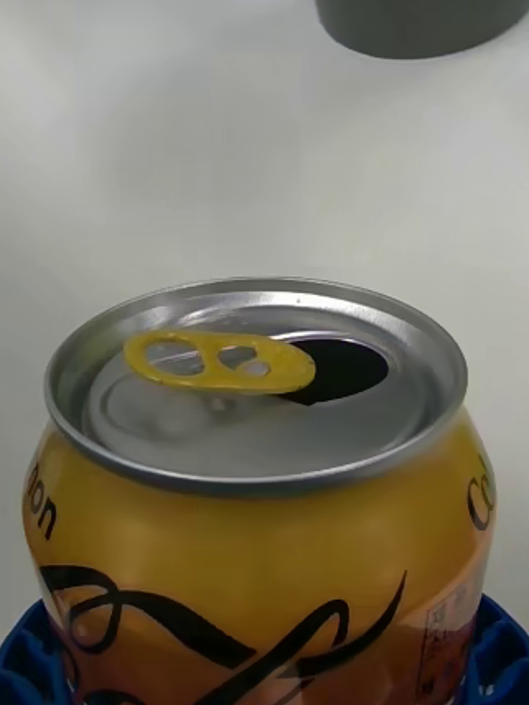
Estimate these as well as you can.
What's the distance between point [404, 254] and point [135, 48] (cm)? Round it.
=> Measured in 3D, the distance from point [404, 254] to point [135, 48] is 32 cm.
depth of point [496, 74]
Give it in cm. Round it.
=> The range from the camera to point [496, 74] is 42 cm.
Between point [404, 254] and point [135, 48], what's closest to the camera?
=> Checking point [404, 254] against point [135, 48], the one with less depth is point [404, 254].
Between point [191, 162] and point [460, 223], what's the distance (cm)? Round it.
=> The estimated distance from point [460, 223] to point [191, 162] is 18 cm.
How far apart, point to point, are point [498, 50] and point [18, 600] (cm)? Round it.
=> Going straight from point [498, 50] to point [18, 600] covers 43 cm.
As seen in the photo, which lies farther from the camera: point [191, 162] or point [18, 600]?
=> Between point [191, 162] and point [18, 600], the greater distance from the camera belongs to point [191, 162].
Who's closer to the camera, point [498, 50] or point [460, 223]?
=> In this photo, of point [498, 50] and point [460, 223], the one closer to the camera is point [460, 223].
